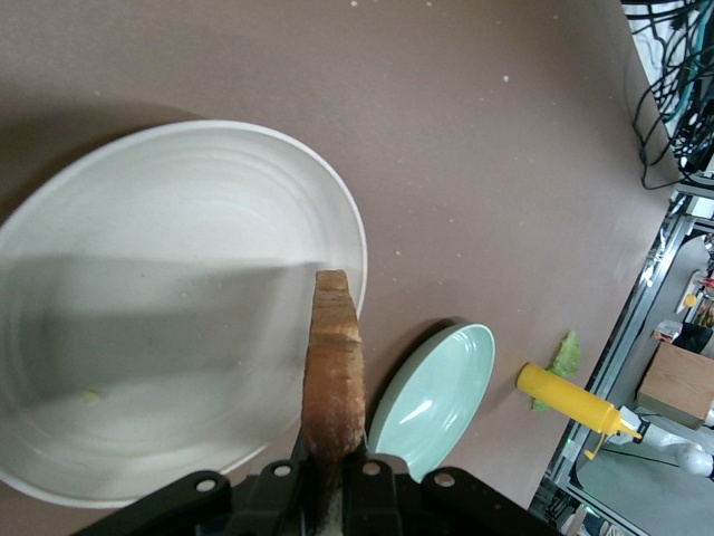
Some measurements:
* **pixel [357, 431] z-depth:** 12.6 cm.
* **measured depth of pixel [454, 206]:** 38.8 cm.
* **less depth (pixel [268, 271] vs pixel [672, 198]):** Pixel [268, 271].
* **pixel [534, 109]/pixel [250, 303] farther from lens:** Pixel [534, 109].
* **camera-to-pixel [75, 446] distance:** 20.3 cm.
